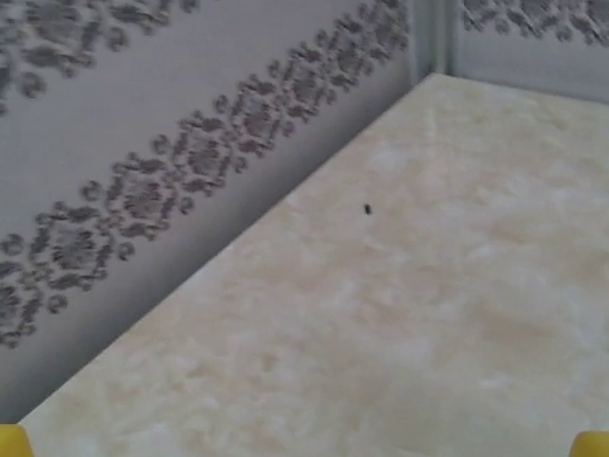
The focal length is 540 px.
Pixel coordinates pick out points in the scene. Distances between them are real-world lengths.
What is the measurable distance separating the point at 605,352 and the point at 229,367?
0.221 m

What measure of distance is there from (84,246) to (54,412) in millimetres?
109

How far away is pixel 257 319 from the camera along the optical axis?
1.195ft

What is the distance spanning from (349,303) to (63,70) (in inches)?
8.84

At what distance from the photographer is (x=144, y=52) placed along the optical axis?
34.3 centimetres

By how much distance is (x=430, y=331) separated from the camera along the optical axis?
33.1cm

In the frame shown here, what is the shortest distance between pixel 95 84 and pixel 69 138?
36mm

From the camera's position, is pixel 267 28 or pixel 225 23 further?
pixel 267 28

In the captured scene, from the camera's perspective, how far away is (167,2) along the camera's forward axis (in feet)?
1.127

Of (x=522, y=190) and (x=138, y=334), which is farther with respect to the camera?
(x=522, y=190)

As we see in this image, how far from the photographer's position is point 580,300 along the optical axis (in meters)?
0.326

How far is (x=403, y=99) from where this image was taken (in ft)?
1.768

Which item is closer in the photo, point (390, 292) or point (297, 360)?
point (297, 360)

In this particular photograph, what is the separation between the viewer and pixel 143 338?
0.369 meters

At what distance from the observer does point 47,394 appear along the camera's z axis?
364mm

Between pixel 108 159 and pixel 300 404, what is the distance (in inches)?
7.70

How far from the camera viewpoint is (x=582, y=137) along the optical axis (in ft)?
1.459

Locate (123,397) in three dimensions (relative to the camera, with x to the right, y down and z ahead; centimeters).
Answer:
(-11.6, 10.8, 33.7)

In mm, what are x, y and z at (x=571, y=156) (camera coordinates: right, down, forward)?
(210, -56, 428)

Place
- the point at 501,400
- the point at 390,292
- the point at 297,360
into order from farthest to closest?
the point at 390,292 > the point at 297,360 > the point at 501,400

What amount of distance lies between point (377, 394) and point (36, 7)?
0.925 feet

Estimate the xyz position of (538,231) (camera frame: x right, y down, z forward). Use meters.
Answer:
(0.162, 0.003, 0.374)

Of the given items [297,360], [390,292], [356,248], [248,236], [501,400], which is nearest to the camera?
[501,400]
